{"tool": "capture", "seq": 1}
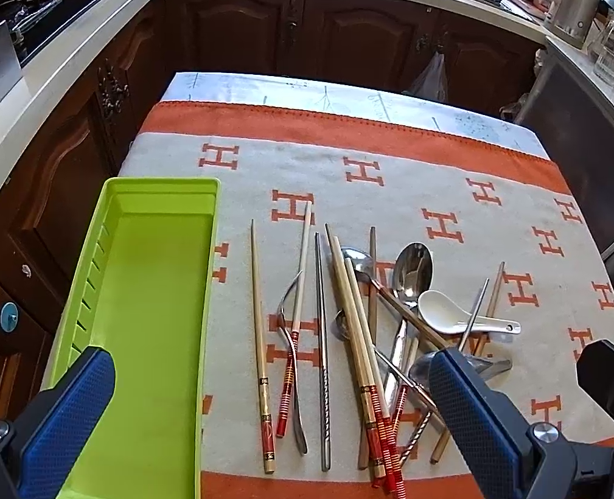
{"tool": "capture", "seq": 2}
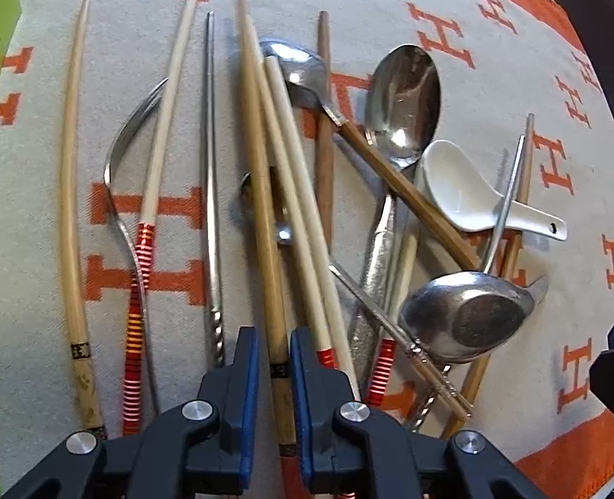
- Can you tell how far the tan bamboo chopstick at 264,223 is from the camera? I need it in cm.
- about 13.6 centimeters
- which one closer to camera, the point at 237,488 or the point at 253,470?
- the point at 237,488
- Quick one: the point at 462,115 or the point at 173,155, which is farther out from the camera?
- the point at 462,115
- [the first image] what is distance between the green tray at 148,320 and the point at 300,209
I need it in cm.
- about 19.5 centimeters
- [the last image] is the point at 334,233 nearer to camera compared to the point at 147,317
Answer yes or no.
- no
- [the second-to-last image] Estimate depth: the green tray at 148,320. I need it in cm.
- about 30.2 centimeters
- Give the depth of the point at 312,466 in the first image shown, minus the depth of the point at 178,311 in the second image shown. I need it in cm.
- 12.7 centimeters
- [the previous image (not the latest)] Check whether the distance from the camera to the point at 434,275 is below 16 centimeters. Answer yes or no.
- no
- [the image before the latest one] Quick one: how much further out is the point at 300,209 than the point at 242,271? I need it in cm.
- about 5.4 centimeters
